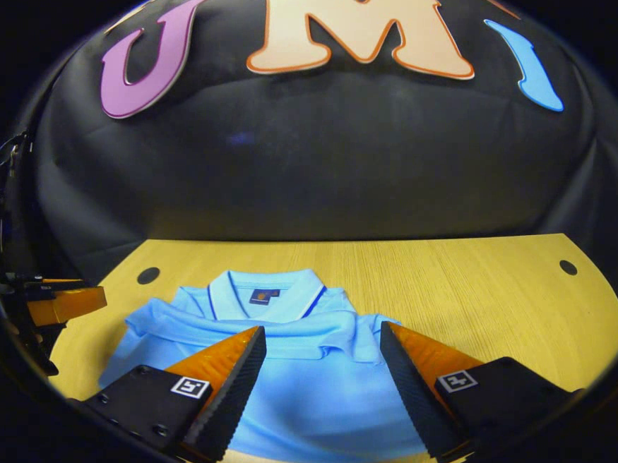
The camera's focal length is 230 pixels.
Q1. Looking at this photo, what's the depth of the spot at 462,195, in centimeters? No need to be exact.
A1. 33 cm

Q2. Is the wooden table near 470,291 nearer to the point the photo was taken from than the tabletop near 148,275?
A2. Yes

Q3. What's the distance from my viewpoint to the spot at 164,135, in centimeters? No need to be exact.
A3. 30 cm

Q4. Does the light blue polo shirt near 322,396 sit beyond the 9 cm mark from the camera?
A4. Yes

